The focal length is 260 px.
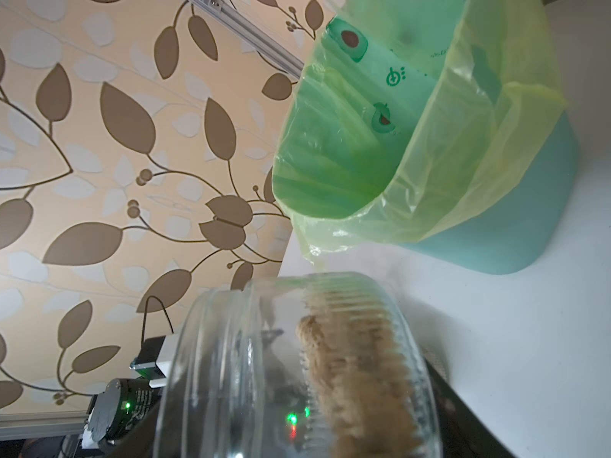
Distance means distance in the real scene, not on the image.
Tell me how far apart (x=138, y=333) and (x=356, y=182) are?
72.1cm

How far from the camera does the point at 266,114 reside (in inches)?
29.66

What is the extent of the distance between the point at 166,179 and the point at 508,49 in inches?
28.09

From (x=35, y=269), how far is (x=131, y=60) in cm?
49.9

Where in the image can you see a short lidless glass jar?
[290, 369]

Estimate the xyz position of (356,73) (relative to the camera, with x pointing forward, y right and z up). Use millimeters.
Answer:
(310, 62, 177)

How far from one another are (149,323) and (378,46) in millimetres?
805

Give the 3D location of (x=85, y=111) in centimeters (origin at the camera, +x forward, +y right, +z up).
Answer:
(57.3, -49.4, 24.6)

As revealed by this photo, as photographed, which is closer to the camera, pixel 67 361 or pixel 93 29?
pixel 93 29

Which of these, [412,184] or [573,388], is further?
[573,388]

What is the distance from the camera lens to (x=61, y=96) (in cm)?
55.1

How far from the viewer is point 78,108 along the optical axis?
56.7 centimetres

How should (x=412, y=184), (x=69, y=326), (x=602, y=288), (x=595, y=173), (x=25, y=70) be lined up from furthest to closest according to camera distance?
(x=69, y=326)
(x=25, y=70)
(x=595, y=173)
(x=602, y=288)
(x=412, y=184)

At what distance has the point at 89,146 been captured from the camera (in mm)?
588

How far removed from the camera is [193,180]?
2.291 feet

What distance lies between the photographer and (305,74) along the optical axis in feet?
0.99

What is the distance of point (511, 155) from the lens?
0.15m

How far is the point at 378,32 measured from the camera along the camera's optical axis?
0.26 m
